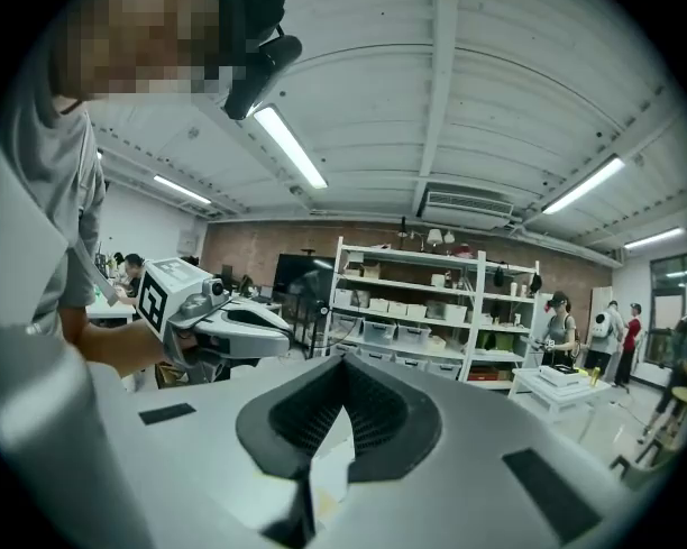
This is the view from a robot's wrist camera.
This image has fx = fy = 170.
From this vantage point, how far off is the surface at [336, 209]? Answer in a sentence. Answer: The distance from the camera to the surface at [336, 209] is 326.7 cm.
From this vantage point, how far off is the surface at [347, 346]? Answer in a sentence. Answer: The distance from the camera to the surface at [347, 346] is 224.6 cm.
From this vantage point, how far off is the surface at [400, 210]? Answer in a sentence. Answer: The distance from the camera to the surface at [400, 210] is 288.3 cm.
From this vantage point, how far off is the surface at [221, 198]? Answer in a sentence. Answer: The distance from the camera to the surface at [221, 198] is 312.6 cm.
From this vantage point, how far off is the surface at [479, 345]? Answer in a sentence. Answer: The distance from the camera to the surface at [479, 345] is 195.4 cm.
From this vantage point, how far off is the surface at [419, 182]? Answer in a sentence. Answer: The distance from the camera to the surface at [419, 182] is 187.1 cm.
